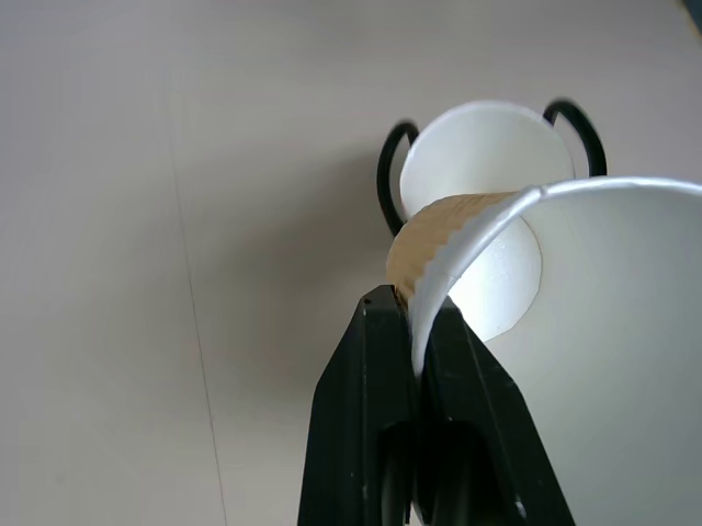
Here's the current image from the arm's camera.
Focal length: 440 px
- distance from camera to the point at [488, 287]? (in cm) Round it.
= 16
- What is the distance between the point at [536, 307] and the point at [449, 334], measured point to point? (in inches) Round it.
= 4
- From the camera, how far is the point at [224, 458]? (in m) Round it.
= 0.32
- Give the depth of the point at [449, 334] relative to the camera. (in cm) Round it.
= 7
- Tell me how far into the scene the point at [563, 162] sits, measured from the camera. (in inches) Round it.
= 8
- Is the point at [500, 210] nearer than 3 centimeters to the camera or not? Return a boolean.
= false
